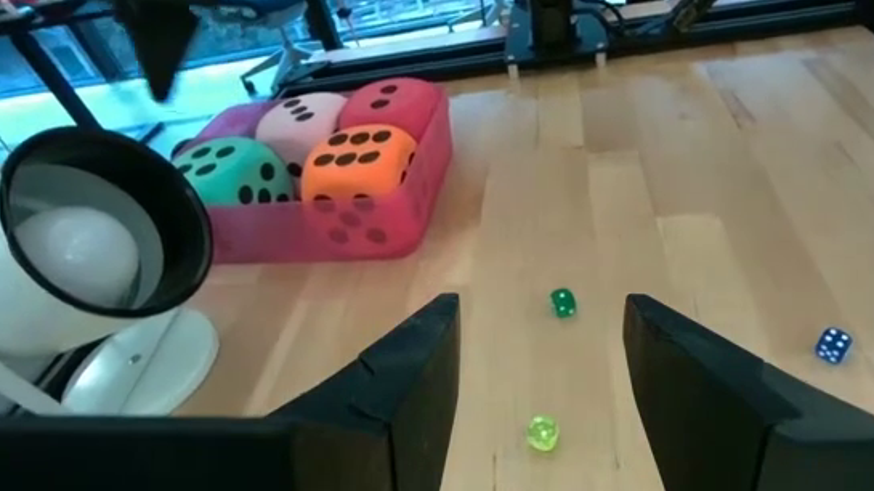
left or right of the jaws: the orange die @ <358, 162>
Left

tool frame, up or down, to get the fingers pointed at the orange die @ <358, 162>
Down

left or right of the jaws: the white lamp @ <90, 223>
Left

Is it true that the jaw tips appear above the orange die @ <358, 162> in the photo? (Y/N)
N

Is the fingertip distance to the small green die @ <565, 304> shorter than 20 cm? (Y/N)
N

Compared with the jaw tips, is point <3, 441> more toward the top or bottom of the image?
Bottom

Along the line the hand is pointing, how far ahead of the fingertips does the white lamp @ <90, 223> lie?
Approx. 16.8 cm

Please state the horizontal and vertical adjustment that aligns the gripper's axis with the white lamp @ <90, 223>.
23.0 cm left / 4.0 cm down

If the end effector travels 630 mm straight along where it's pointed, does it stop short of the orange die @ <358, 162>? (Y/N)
N

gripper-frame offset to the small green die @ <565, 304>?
4.1 cm right / 11.5 cm down / 21.7 cm forward

